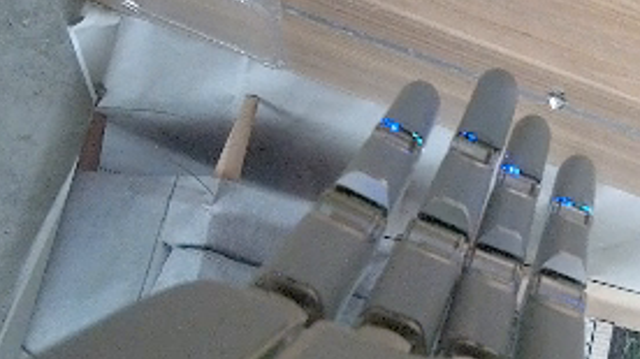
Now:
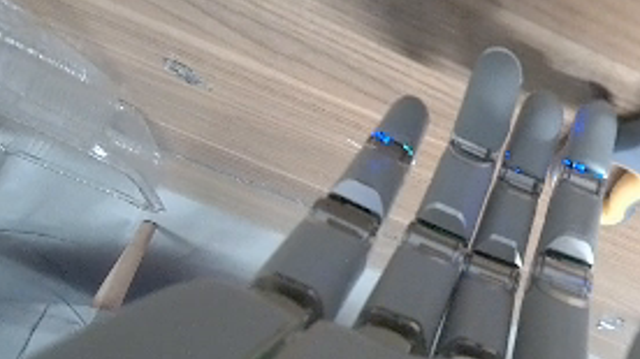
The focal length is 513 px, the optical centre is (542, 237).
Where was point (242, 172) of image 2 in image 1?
[357, 22]
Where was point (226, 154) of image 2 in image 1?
out of view
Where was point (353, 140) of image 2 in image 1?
out of view
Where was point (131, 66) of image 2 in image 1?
out of view
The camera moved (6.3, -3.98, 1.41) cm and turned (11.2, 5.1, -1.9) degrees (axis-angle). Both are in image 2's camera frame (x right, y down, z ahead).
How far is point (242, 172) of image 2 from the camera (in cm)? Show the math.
Match in image 1: (357, 22)
Lens distortion: small, but non-square pixels can throw off triangulation
Depth by eye: about 45.0 cm
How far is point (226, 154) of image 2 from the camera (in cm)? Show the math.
Match in image 1: out of view, so can't triangulate
Depth by eye: about 40.6 cm
